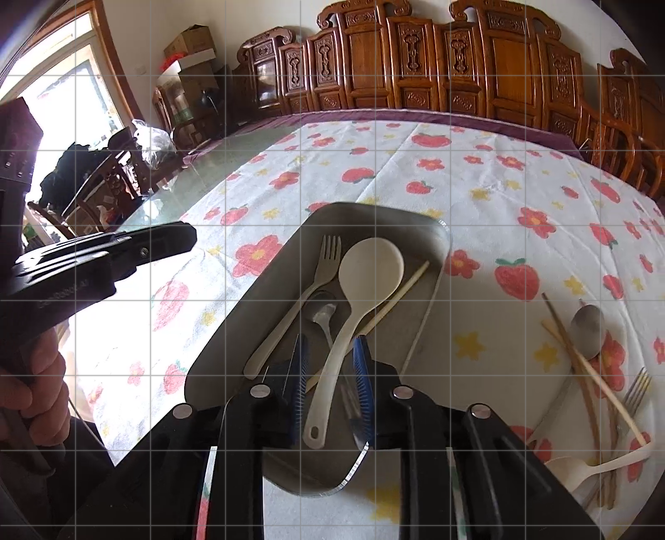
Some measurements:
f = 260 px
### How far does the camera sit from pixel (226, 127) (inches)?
57.0 in

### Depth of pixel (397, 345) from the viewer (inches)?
7.3 in

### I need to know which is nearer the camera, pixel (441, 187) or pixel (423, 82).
Pixel (441, 187)

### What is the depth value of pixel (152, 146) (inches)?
50.2 in

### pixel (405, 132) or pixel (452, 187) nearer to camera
Pixel (452, 187)

